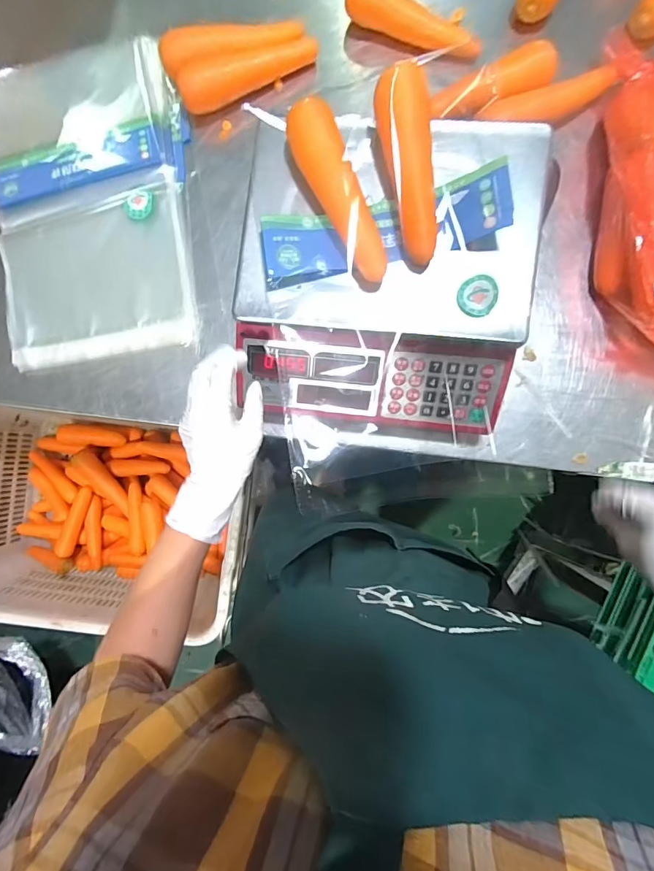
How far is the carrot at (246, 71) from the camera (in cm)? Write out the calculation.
Opposite edges: (180, 98), (317, 44)
Physical span ≈ 19.2 cm
Apparent span = sqrt((317 - 180)^2 + (98 - 44)^2) = 147 px
Focal length ≈ 420 px
Distance = focal length * physical span / apparent span = 420 * 19.2 / 147 = 54.9 cm
